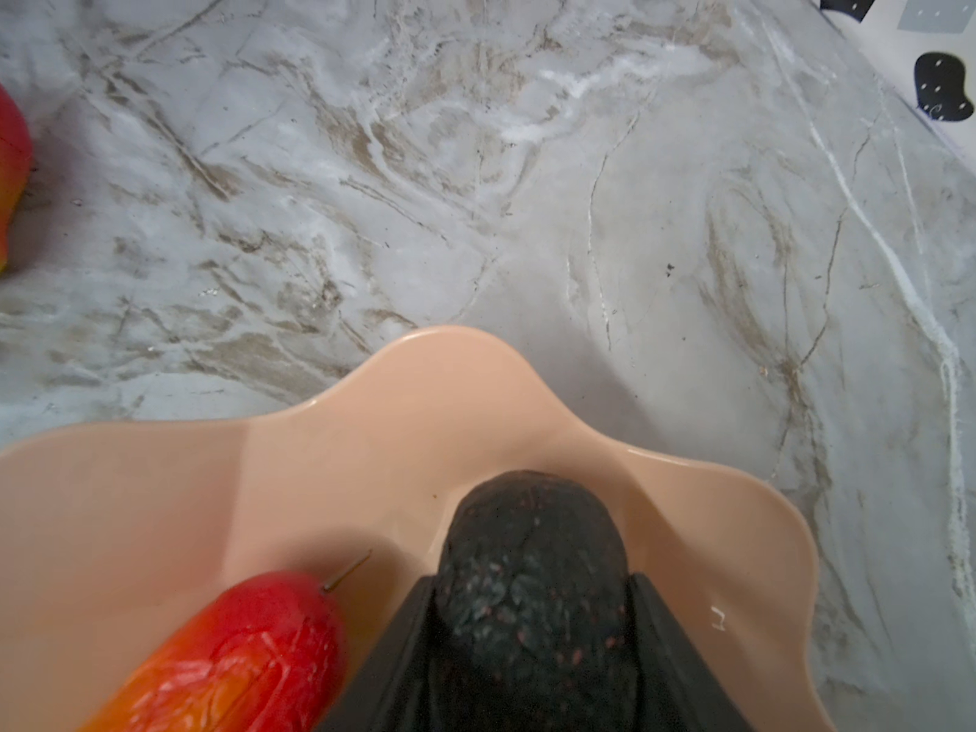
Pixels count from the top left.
Measured from the fingertips, the blackish avocado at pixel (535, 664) is 2.8 centimetres away.
